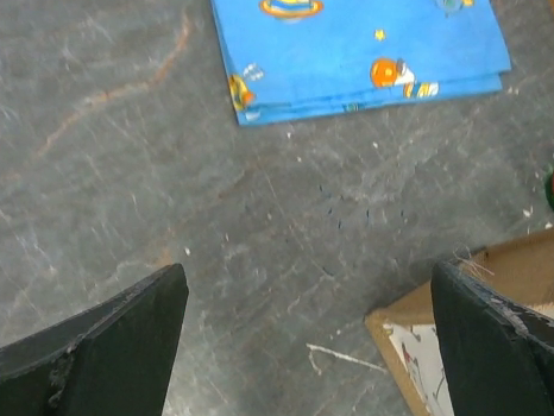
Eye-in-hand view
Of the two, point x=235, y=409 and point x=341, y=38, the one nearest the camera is point x=235, y=409.
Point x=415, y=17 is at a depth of 45 centimeters.
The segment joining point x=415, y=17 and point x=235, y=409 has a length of 39 centimeters.
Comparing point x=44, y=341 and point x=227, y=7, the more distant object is point x=227, y=7.
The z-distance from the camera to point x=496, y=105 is 45 centimeters.
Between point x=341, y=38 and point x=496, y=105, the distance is 17 centimeters.
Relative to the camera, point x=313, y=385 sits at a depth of 36 centimeters.
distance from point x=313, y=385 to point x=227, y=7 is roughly 34 centimeters
